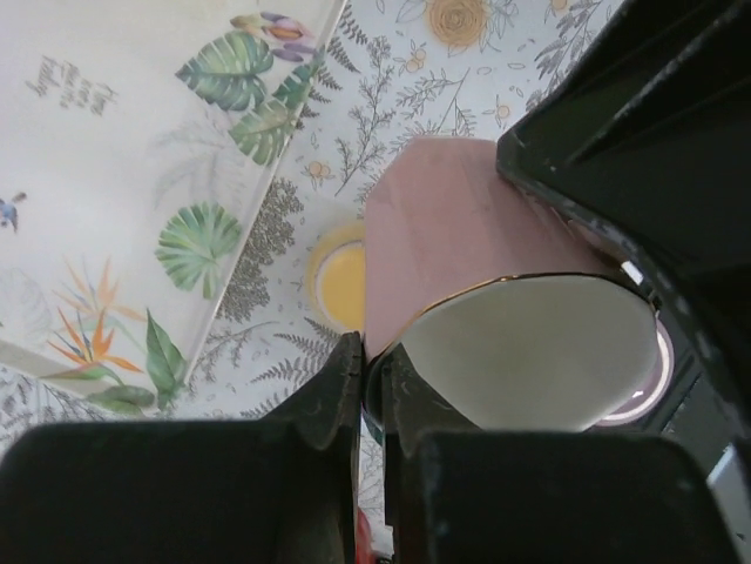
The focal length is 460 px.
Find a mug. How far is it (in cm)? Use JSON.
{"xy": [522, 323], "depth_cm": 16.8}
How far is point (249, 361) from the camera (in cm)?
36.8
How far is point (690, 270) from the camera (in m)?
0.077
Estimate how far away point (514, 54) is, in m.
0.342
